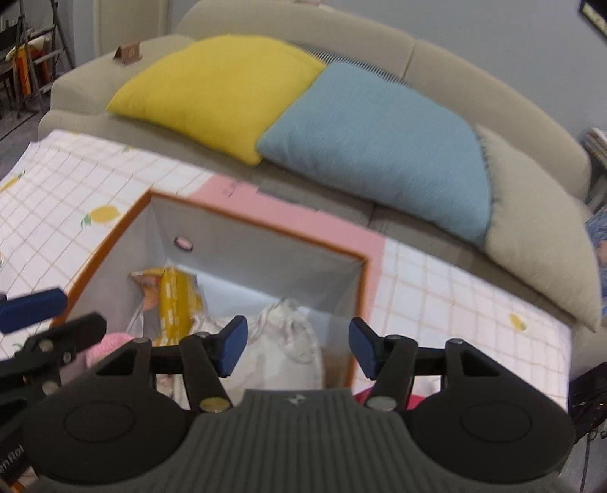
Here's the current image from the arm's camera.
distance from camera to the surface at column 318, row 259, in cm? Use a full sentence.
The range from the camera to the surface at column 318, row 259 is 24.3 centimeters.
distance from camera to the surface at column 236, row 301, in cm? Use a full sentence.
The range from the camera to the surface at column 236, row 301 is 30.2 centimeters.
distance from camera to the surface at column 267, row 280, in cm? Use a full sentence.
The range from the camera to the surface at column 267, row 280 is 29.0 centimeters.
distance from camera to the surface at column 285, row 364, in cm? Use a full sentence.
The range from the camera to the surface at column 285, row 364 is 20.4 centimeters.
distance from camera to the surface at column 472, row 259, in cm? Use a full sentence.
The range from the camera to the surface at column 472, row 259 is 43.2 centimeters.
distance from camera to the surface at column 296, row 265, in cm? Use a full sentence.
The range from the camera to the surface at column 296, row 265 is 25.8 centimeters.
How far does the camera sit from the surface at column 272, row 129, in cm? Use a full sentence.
From the look of it, the surface at column 272, row 129 is 41.5 centimeters from the camera.
